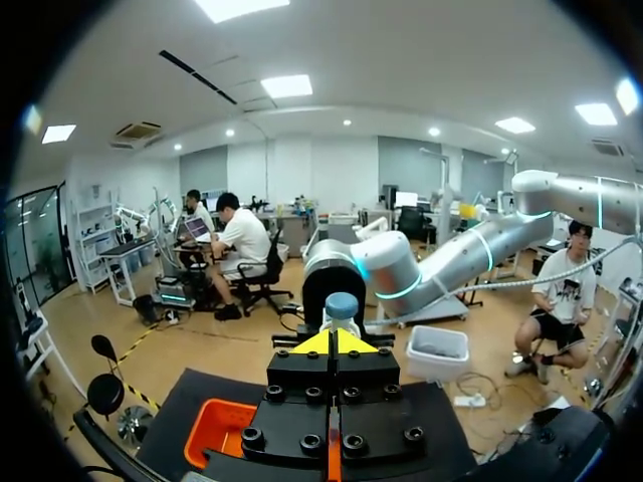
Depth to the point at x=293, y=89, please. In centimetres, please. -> Around 215 cm
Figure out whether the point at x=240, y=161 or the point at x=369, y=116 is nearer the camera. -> The point at x=369, y=116
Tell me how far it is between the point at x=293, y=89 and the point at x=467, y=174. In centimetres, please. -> Around 490 cm
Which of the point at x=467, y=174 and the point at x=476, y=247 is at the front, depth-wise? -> The point at x=476, y=247
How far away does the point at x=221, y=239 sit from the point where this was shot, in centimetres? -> Around 169 cm
